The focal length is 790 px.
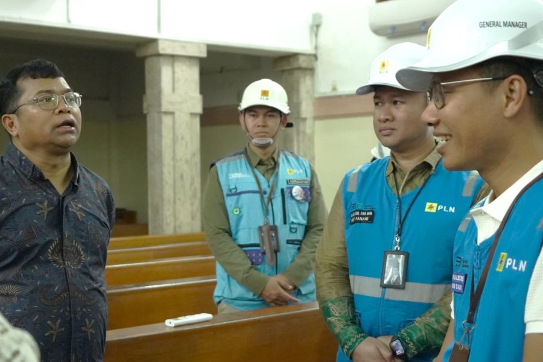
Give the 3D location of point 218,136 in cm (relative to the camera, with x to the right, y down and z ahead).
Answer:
(-81, -68, 1212)

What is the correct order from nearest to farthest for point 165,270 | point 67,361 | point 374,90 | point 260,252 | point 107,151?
1. point 67,361
2. point 374,90
3. point 260,252
4. point 165,270
5. point 107,151

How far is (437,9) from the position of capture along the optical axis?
315 inches

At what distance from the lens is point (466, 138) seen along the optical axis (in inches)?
56.1

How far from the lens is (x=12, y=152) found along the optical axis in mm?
2250

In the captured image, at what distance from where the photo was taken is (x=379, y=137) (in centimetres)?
238

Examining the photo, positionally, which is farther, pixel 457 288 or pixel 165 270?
pixel 165 270

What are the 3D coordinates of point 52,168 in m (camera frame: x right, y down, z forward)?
(-0.64, -0.04, 2.32)

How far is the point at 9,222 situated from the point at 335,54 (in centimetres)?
751

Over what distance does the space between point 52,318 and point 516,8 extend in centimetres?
138

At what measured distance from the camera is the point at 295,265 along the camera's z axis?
3.69 metres

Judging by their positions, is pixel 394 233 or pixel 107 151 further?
pixel 107 151

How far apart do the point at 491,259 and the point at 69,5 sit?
6.77 metres

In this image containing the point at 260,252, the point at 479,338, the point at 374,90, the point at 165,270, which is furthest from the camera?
the point at 165,270

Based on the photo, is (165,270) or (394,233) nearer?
(394,233)

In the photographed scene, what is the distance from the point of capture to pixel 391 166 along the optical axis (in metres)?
2.36

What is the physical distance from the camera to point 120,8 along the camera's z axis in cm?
785

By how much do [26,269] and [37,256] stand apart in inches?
1.8

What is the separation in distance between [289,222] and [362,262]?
1489 millimetres

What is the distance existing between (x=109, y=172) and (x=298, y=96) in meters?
5.71

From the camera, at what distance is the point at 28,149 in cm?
233

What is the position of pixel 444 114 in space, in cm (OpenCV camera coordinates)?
(32, -12, 147)

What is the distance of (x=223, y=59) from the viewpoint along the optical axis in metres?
11.4
